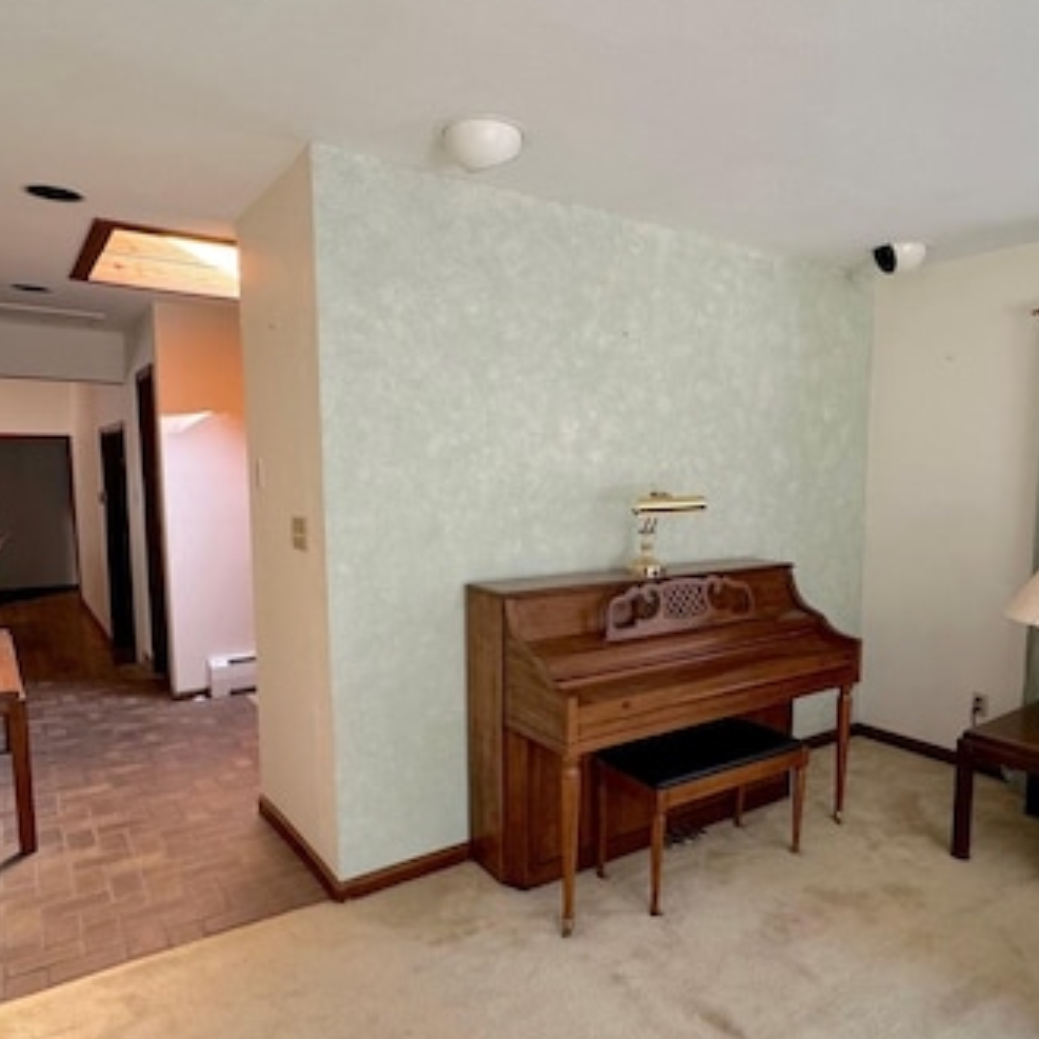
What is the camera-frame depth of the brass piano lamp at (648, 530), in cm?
315.8
